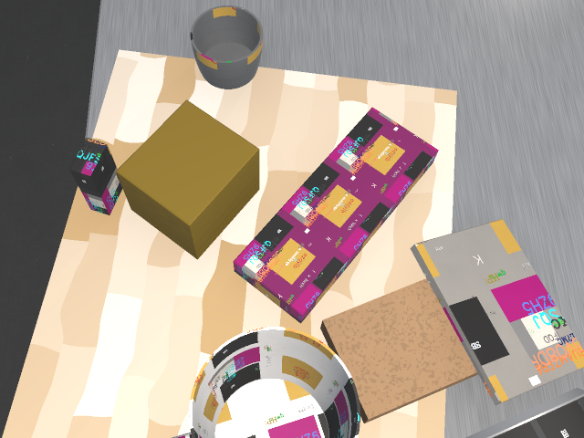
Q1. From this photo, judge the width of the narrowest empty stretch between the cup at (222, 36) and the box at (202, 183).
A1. 4.9 centimetres

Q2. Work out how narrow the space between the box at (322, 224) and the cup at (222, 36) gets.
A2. 8.8 centimetres

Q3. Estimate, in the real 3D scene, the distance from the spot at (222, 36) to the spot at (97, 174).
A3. 16.9 centimetres

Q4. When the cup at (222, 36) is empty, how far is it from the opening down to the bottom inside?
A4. 3.5 centimetres

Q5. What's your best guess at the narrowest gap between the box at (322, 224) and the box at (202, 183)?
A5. 2.5 centimetres

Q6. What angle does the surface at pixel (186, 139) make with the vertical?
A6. 90 deg

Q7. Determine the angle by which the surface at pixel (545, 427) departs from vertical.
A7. 84 deg

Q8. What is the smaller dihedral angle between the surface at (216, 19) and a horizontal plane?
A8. 87 deg

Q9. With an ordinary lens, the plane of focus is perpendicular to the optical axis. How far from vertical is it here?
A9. 65 deg

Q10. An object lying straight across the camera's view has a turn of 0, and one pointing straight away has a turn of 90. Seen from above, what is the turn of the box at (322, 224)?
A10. 52 deg

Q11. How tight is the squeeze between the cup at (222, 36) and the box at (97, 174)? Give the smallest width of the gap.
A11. 10.2 centimetres

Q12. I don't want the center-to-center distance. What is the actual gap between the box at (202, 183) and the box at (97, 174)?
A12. 1.2 centimetres

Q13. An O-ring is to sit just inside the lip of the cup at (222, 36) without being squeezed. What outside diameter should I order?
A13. 5.0 centimetres

